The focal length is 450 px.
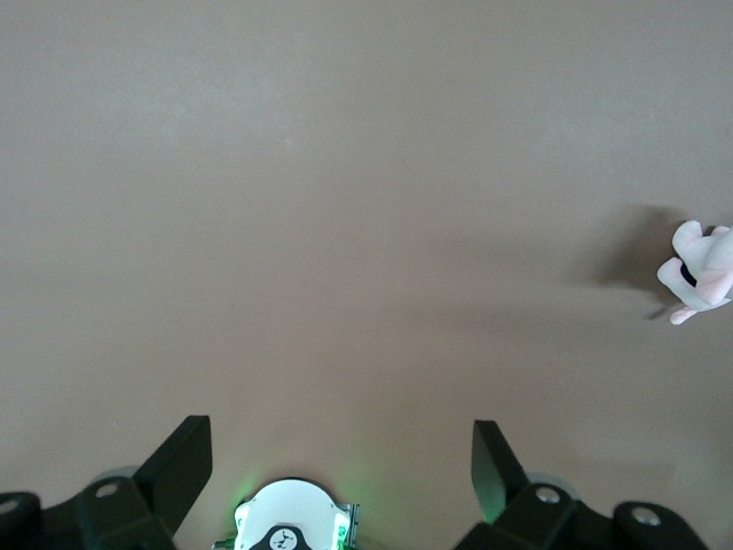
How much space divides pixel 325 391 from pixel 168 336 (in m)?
0.239

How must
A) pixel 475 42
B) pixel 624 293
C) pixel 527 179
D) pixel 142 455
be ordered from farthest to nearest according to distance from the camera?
pixel 142 455
pixel 624 293
pixel 527 179
pixel 475 42

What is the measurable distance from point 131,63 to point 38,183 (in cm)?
20.3

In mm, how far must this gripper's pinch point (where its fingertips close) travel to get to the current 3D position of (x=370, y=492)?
599

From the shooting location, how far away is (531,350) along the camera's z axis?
25.06 inches

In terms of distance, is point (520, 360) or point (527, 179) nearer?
point (527, 179)

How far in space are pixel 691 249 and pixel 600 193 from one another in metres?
0.131

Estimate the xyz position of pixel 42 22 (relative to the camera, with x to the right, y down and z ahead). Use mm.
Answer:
(-392, -309, 531)

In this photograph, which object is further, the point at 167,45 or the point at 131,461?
the point at 131,461

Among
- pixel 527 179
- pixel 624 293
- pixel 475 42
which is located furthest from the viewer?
pixel 624 293

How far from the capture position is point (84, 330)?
630 millimetres

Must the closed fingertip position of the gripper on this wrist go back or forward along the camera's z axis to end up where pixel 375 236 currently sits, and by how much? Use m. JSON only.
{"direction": "forward", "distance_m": 0.432}

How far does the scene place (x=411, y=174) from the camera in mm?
576

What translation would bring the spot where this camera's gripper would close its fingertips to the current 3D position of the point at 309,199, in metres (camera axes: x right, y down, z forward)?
(-0.068, -0.167, 0.420)

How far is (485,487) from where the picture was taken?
0.132 metres

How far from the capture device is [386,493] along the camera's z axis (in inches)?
27.47

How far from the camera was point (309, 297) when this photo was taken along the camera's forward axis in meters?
0.618

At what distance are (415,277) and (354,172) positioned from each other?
163 mm

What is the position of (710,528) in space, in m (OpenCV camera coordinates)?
(0.553, 0.404, 0.717)

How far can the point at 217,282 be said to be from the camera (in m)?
0.612

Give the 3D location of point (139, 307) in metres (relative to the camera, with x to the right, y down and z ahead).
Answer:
(-0.325, 0.039, 0.622)

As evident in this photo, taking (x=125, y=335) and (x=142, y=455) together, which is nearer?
(x=125, y=335)

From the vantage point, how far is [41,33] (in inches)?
21.02

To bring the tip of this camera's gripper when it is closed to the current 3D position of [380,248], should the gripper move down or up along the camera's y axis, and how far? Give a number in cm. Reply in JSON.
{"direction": "up", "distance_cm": 10.5}

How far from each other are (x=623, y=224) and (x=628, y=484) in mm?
416

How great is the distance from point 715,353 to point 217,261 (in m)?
0.723

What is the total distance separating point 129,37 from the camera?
535 millimetres
